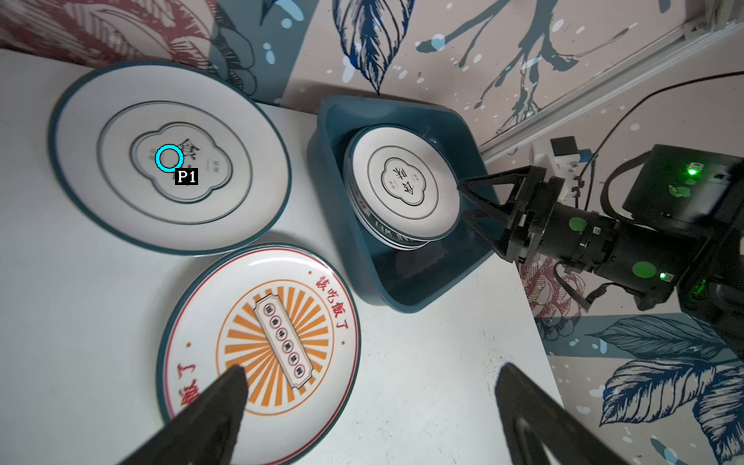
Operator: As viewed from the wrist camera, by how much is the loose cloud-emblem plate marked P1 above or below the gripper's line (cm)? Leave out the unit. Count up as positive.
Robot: +3.3
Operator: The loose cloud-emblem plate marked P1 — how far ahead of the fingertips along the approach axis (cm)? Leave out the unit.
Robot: 18.2
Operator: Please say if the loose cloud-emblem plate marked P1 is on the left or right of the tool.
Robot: left
